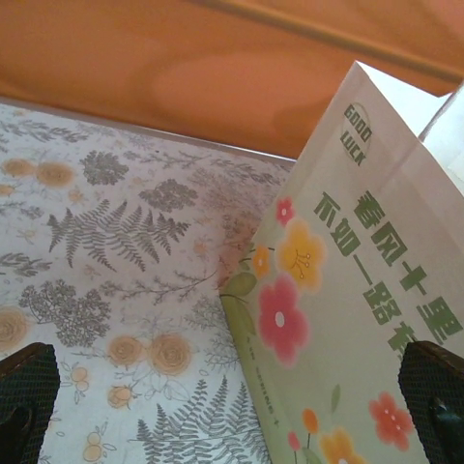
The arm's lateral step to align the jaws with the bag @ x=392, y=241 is 8.5cm to the right.
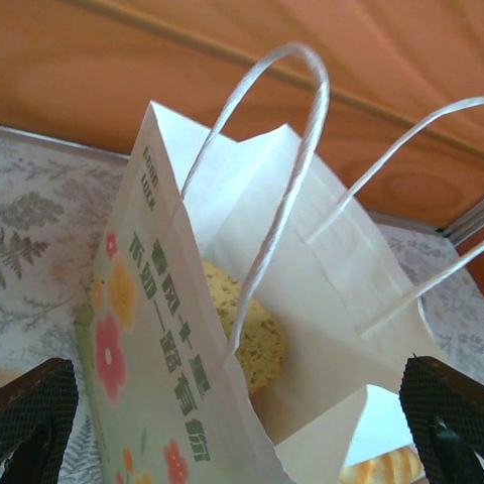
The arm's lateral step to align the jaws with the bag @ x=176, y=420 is 3.2cm to the left.
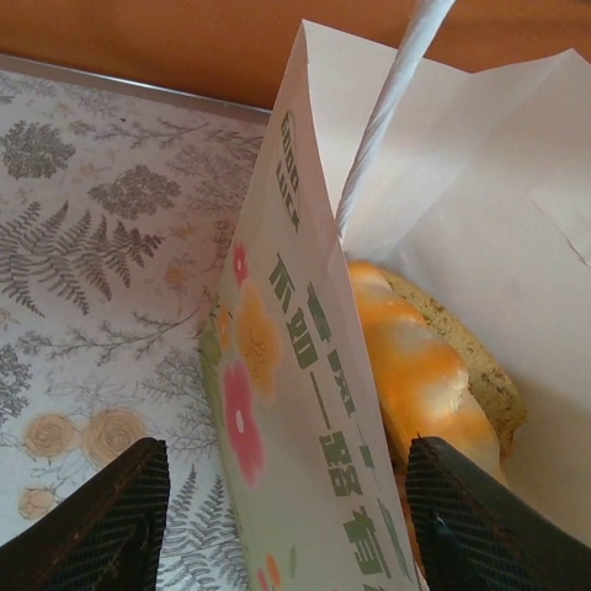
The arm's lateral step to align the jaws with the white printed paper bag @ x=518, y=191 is 10.1cm to the right.
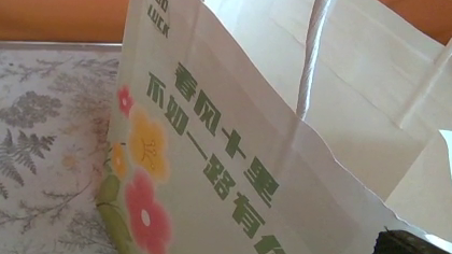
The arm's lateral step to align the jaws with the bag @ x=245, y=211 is 3.5cm to the right.
